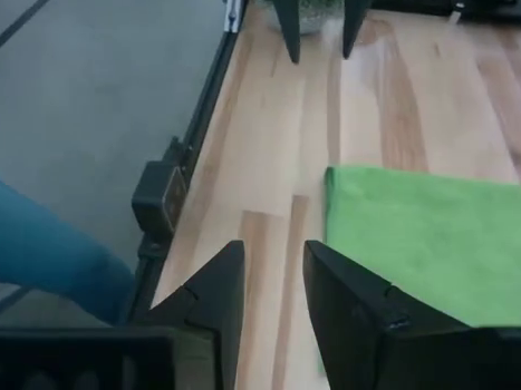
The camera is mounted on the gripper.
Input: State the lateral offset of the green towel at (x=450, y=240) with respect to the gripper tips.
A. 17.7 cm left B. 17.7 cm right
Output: B
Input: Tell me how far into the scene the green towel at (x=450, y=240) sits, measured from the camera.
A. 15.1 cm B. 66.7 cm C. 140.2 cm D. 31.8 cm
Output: D
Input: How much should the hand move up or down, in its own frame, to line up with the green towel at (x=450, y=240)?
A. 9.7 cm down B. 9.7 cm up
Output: A
